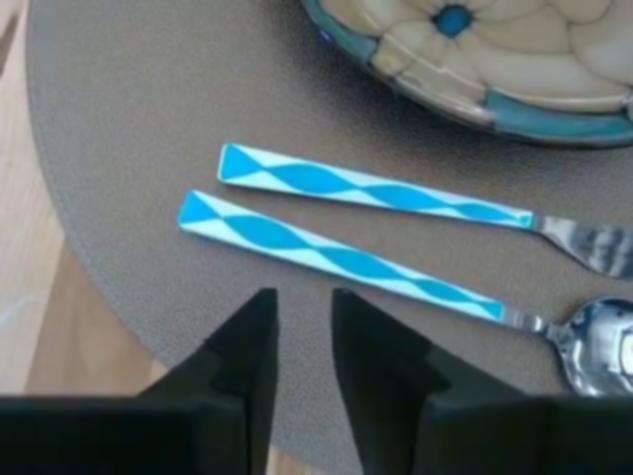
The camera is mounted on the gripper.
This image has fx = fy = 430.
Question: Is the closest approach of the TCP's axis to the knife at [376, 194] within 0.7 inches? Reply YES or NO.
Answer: NO

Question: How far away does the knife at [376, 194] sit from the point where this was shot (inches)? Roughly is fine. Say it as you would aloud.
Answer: six inches

